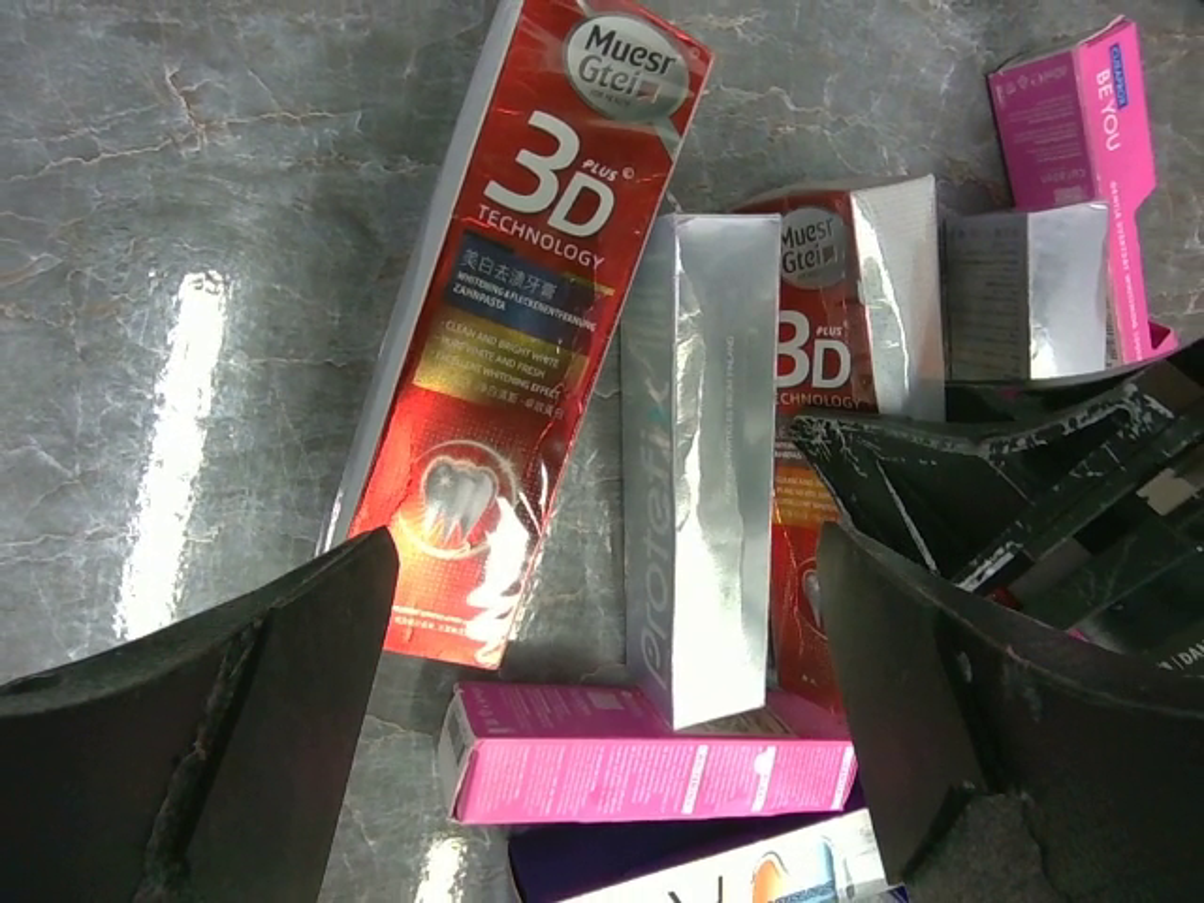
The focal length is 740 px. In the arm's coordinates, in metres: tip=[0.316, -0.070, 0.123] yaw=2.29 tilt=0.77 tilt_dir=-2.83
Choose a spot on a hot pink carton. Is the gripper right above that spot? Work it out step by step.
Hot pink carton: pixel (533, 753)
Where the gripper would land: (517, 474)
Gap right in the image ≈ 0.003 m
Gap up in the image ≈ -0.095 m
Image right, in the arm's axes = (cos(yaw), sin(yaw)) = (cos(2.29), sin(2.29)) = (-0.659, 0.752)
Image up, in the arm's axes = (-sin(yaw), cos(yaw)) = (-0.752, -0.659)
Move = gap right × image right + gap up × image up = 0.003 × (-0.659, 0.752) + (-0.095) × (-0.752, -0.659) = (0.069, 0.065) m
New position = tip + move = (0.316, -0.070) + (0.069, 0.065) = (0.385, -0.005) m
Length of the move = √(0.069² + 0.065²) = 0.095 m
Lined up (within 0.02 m)? 0.095 ≥ 0.02, so no
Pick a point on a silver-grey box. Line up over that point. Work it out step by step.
Silver-grey box: pixel (1026, 273)
Where the gripper would land: (517, 474)
Gap right in the image ≈ 0.189 m
Gap up in the image ≈ 0.061 m
Image right, in the arm's axes = (cos(yaw), sin(yaw)) = (cos(2.29), sin(2.29)) = (-0.659, 0.752)
Image up, in the arm's axes = (-sin(yaw), cos(yaw)) = (-0.752, -0.659)
Move = gap right × image right + gap up × image up = 0.189 × (-0.659, 0.752) + 0.061 × (-0.752, -0.659) = (-0.170, 0.102) m
New position = tip + move = (0.316, -0.070) + (-0.170, 0.102) = (0.146, 0.032) m
Length of the move = √((-0.170)² + 0.102²) = 0.198 m
Lined up before moving (within 0.02 m)? 0.198 ≥ 0.02, so no
